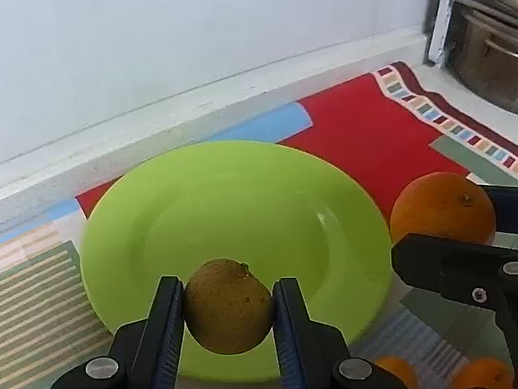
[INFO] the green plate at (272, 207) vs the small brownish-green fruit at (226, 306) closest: The small brownish-green fruit.
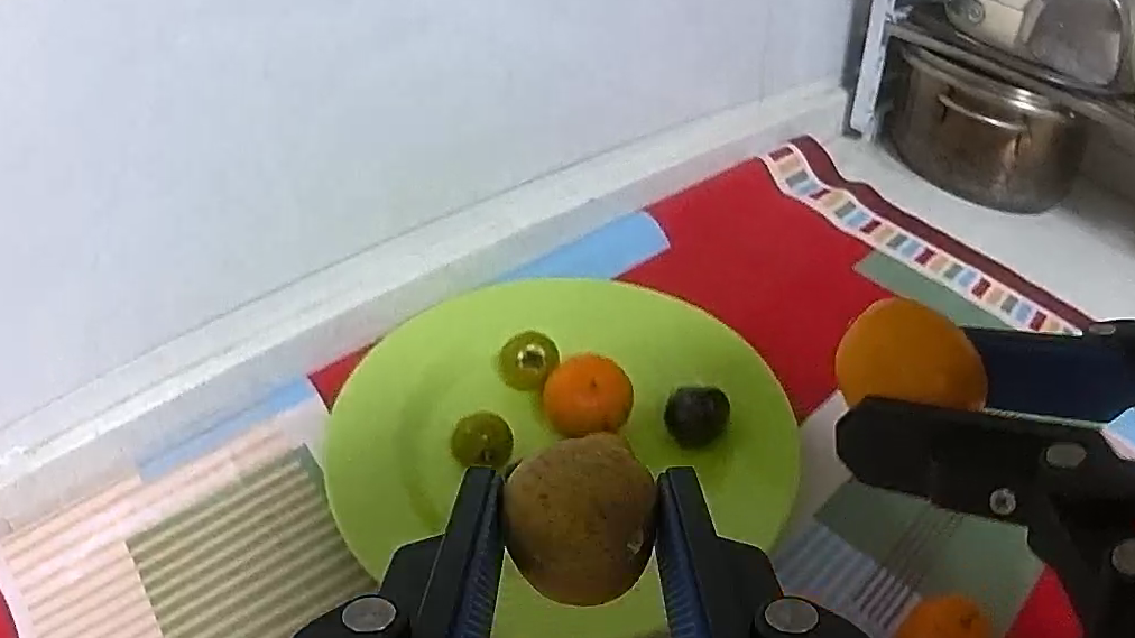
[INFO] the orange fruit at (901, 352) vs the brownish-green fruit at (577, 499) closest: The brownish-green fruit.
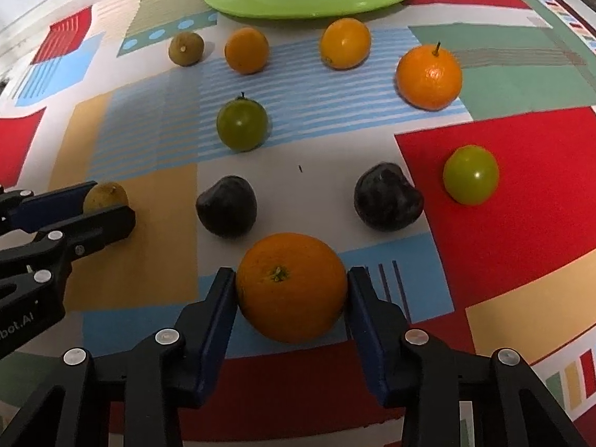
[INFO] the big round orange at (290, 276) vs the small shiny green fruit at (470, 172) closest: The big round orange.
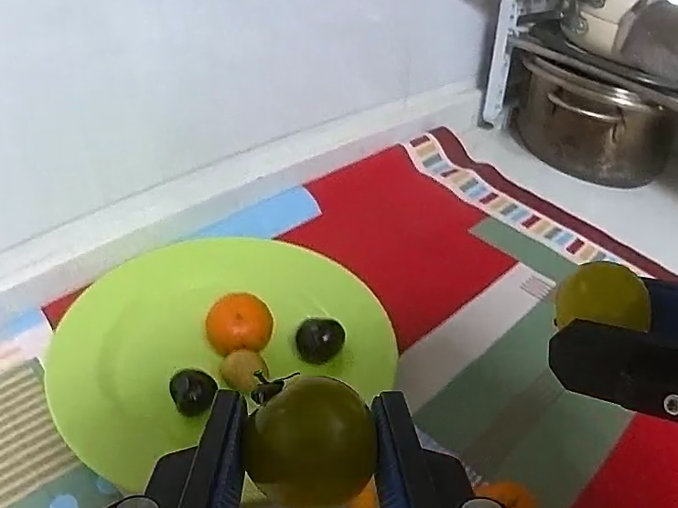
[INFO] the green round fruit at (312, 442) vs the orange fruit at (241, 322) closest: The green round fruit.
